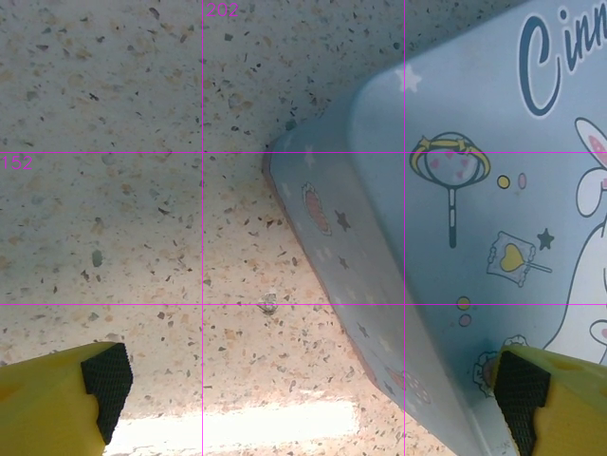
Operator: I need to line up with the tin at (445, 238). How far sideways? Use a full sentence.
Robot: The side-to-side move that centers the gripper on the tin at (445, 238) is 3 cm right.
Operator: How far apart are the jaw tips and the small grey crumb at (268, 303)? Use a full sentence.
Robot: The separation between the fingertips and the small grey crumb at (268, 303) measures 6 cm.
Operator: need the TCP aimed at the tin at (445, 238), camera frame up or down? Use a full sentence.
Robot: In the wrist camera frame, the gripper points at the tin at (445, 238) by going up.
